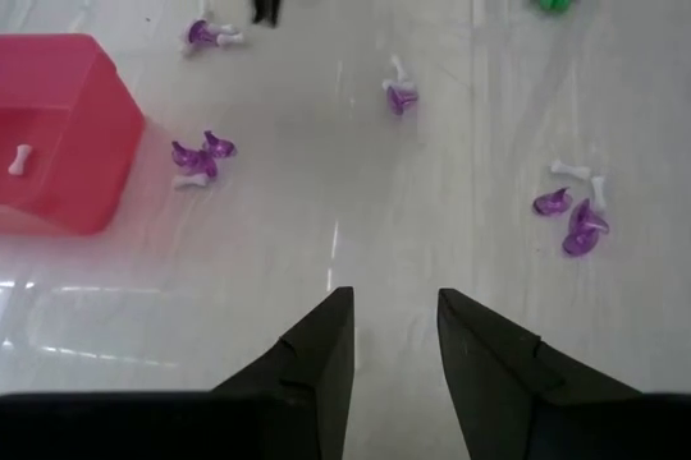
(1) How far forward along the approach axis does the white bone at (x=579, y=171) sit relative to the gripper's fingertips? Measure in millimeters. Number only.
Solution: 171
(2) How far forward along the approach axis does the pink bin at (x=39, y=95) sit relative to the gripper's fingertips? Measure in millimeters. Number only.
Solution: 243
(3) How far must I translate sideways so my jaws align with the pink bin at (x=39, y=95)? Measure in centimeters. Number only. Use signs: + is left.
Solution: +26.3
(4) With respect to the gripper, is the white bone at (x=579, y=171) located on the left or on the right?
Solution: right
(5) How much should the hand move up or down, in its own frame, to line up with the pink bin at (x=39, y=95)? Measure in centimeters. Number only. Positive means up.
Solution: +4.8
